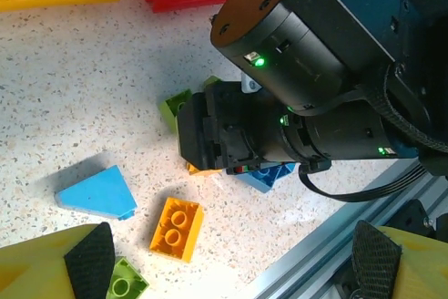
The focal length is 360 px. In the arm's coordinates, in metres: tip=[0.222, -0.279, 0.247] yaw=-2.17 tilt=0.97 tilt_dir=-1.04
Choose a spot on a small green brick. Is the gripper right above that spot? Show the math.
Small green brick: pixel (125, 287)
Spot straight below the gripper: (79, 247)
Gap right in the picture ≈ 0.035 m
Gap up in the picture ≈ -0.030 m
Picture right, in the arm's axes = (cos(yaw), sin(yaw)) = (cos(-2.17), sin(-2.17)) = (-0.564, -0.826)
Picture up, in the arm's axes = (-sin(yaw), cos(yaw)) = (0.826, -0.564)
Move = gap right × picture right + gap up × picture up = 0.035 × (-0.564, -0.826) + (-0.030) × (0.826, -0.564) = (-0.045, -0.012) m
Goal = tip + move = (0.222, -0.279) + (-0.045, -0.012) = (0.177, -0.291) m
Distance to move = √((-0.045)² + (-0.012)²) = 0.047 m
Lined up (within 0.02 m)? 0.047 ≥ 0.02, so no
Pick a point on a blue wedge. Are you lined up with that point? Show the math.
Blue wedge: pixel (96, 193)
Spot straight below the gripper: (79, 247)
Gap right in the picture ≈ 0.002 m
Gap up in the picture ≈ 0.038 m
Picture right, in the arm's axes = (cos(yaw), sin(yaw)) = (cos(-2.17), sin(-2.17)) = (-0.564, -0.826)
Picture up, in the arm's axes = (-sin(yaw), cos(yaw)) = (0.826, -0.564)
Move = gap right × picture right + gap up × picture up = 0.002 × (-0.564, -0.826) + 0.038 × (0.826, -0.564) = (0.030, -0.023) m
Goal = tip + move = (0.222, -0.279) + (0.030, -0.023) = (0.252, -0.302) m
Distance to move = √(0.030² + (-0.023)²) = 0.038 m
Lined up (within 0.02 m)? 0.038 ≥ 0.02, so no
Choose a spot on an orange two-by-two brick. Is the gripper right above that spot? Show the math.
Orange two-by-two brick: pixel (177, 228)
Spot straight below the gripper: (79, 247)
Gap right in the picture ≈ 0.074 m
Gap up in the picture ≈ 0.016 m
Picture right, in the arm's axes = (cos(yaw), sin(yaw)) = (cos(-2.17), sin(-2.17)) = (-0.564, -0.826)
Picture up, in the arm's axes = (-sin(yaw), cos(yaw)) = (0.826, -0.564)
Move = gap right × picture right + gap up × picture up = 0.074 × (-0.564, -0.826) + 0.016 × (0.826, -0.564) = (-0.029, -0.070) m
Goal = tip + move = (0.222, -0.279) + (-0.029, -0.070) = (0.193, -0.349) m
Distance to move = √((-0.029)² + (-0.070)²) = 0.076 m
Lined up (within 0.02 m)? 0.076 ≥ 0.02, so no
